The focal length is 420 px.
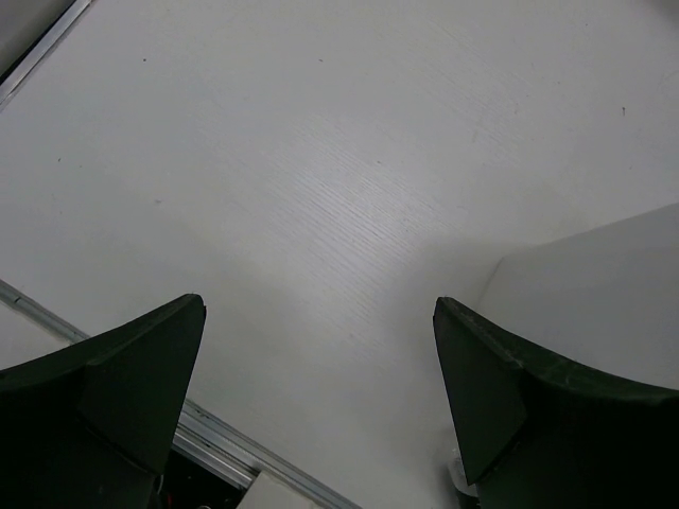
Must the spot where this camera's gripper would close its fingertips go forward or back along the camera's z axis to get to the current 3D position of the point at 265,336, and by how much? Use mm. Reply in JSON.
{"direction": "forward", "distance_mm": 248}

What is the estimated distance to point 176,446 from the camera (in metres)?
0.38

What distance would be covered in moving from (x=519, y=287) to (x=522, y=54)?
0.865 ft

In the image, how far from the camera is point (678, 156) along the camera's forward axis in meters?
0.48

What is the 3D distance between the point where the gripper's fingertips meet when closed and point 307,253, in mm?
259

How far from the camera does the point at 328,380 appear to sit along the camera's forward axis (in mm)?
405

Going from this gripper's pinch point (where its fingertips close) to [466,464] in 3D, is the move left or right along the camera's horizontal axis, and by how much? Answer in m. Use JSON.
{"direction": "right", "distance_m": 0.043}

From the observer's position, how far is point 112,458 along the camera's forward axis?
9.2 cm

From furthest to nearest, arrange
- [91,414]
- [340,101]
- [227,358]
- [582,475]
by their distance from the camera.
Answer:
1. [340,101]
2. [227,358]
3. [91,414]
4. [582,475]

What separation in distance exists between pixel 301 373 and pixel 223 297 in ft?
0.34

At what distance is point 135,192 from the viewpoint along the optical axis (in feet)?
1.26

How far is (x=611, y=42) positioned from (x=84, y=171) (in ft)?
1.91

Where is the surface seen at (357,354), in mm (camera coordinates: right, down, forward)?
(25, 95, 411)

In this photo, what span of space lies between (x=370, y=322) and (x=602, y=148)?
1.088 feet

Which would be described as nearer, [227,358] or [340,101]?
[227,358]

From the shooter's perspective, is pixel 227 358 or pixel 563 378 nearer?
pixel 563 378

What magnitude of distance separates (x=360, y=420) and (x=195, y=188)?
0.28 metres

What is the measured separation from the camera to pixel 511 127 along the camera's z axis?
0.45 m

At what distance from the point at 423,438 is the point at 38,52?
1.707ft

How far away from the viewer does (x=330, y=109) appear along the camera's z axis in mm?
417

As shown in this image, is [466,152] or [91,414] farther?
[466,152]

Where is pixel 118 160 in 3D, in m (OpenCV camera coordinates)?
(-0.197, -0.090, 0.382)

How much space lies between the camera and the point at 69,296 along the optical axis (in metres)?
0.37

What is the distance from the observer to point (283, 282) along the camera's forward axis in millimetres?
402

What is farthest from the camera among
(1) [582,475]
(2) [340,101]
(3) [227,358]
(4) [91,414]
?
(2) [340,101]

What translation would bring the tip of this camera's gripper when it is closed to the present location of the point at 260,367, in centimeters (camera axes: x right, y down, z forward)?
(-6.2, 8.7, 24.6)

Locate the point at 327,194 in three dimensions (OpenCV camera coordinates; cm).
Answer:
(-0.4, -6.3, 41.3)
